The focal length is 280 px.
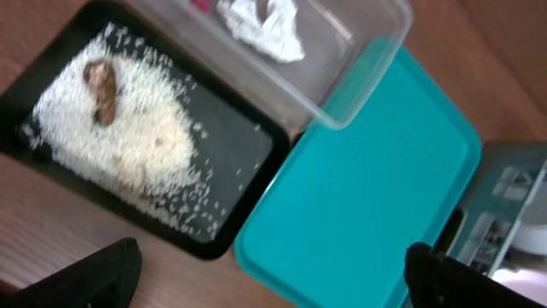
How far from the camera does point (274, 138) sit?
0.38 meters

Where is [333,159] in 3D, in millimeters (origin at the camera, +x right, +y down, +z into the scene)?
(88, 7, 415)

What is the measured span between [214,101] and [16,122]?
0.683ft

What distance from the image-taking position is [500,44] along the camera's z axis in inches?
20.71

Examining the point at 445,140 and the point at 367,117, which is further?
the point at 445,140

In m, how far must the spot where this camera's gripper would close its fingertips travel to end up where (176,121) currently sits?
0.28

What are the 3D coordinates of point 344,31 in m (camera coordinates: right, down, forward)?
(0.105, -0.185, 0.414)

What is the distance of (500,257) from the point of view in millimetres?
395

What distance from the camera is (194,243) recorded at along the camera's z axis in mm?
351

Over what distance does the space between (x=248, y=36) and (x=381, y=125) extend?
0.816ft

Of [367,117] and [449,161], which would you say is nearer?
[367,117]

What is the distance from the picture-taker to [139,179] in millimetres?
327

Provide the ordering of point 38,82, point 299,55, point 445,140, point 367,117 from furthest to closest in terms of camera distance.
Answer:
point 445,140, point 367,117, point 299,55, point 38,82

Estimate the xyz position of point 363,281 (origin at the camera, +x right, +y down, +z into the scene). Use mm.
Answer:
(140, 200, 435)

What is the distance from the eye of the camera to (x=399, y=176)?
0.46m

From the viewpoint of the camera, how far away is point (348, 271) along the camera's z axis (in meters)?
0.43

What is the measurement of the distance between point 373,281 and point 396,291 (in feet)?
0.16

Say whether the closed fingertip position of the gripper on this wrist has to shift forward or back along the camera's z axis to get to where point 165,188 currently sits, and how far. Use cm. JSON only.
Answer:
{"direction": "forward", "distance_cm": 24.2}

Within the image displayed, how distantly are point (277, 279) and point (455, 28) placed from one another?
1.748ft

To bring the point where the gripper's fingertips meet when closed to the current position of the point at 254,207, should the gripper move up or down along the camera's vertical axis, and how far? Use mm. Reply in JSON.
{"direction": "down", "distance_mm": 37}

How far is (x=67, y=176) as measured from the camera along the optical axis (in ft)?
1.00

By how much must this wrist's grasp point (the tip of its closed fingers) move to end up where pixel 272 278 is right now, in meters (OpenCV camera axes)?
(-0.003, 0.138, 0.290)

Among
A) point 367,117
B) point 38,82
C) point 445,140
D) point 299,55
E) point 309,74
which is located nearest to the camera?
point 38,82

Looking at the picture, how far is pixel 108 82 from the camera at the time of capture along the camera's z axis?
0.30 m

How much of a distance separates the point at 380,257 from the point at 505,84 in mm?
433

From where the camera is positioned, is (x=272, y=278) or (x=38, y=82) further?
(x=272, y=278)

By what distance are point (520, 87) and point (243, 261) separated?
2.111ft
